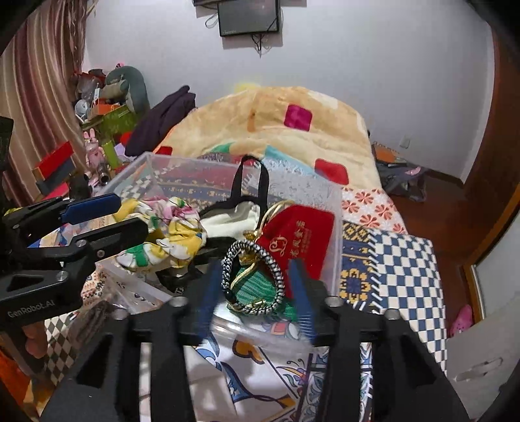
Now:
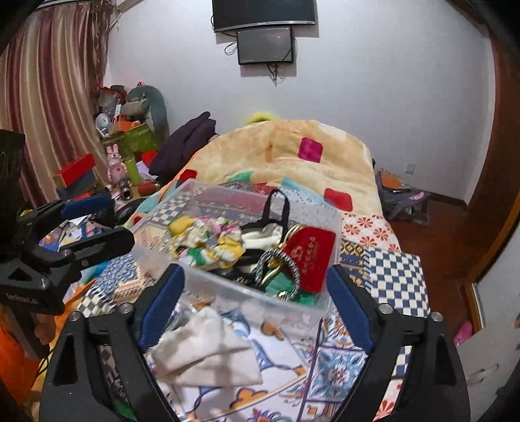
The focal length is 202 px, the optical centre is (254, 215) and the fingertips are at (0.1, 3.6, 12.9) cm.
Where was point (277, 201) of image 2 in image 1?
[253, 171]
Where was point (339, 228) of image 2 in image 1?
[336, 205]
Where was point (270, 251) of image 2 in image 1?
[241, 242]
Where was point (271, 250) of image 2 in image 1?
[241, 241]
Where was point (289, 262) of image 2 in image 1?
[267, 257]
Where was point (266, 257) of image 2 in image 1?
[235, 251]
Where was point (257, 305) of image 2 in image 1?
[221, 324]
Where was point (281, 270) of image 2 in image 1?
[257, 269]
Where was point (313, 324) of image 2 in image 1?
[304, 340]
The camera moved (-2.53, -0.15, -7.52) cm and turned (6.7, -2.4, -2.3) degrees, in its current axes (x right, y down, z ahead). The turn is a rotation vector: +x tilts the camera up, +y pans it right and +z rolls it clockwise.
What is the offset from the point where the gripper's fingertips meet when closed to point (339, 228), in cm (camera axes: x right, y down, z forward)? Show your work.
In image 1: (336, 205)
Lens distortion: too large to triangulate
Estimated depth ≈ 24.4 cm
Right of the camera ≈ 11.0 cm
Down from the camera ≈ 1.6 cm
From the fingertips = (right, down, depth) − fingertips = (11.0, 1.6, 24.4) − (0.1, 3.6, 12.9) = (10.9, -2.0, 11.5) cm
Between the fingers? no
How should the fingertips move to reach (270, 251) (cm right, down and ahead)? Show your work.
In image 1: (241, 242)
Lens distortion: small
Corrected for the turn = (241, 242) rotated by (-6.7, 2.4, 2.3) degrees = (248, 266)
Disparity in x = 248 − 270 = -22 px
Pixels from centre = 248 − 254 = -6 px
Depth = (focal length × move right − pixels from centre × move ahead) / disparity = (202 × (-2.53) − (-6) × (-7.52)) / (-22) = (-511.06 − 45.12) / (-22) = -556.18 / (-22) = 25.3 cm
Right of the camera = (x − centre x) × depth / focal length = (270 − 254) × 25.3 / 202 = 2.0 cm
Down from the camera = (y − centre y) × depth / focal length = (251 − 215) × 25.3 / 202 = 4.5 cm
From the fingertips = (right, down, depth) − fingertips = (2.0, 4.5, 25.3) − (0.1, 3.6, 12.9) = (1.9, 0.9, 12.4) cm
Between the fingers? no
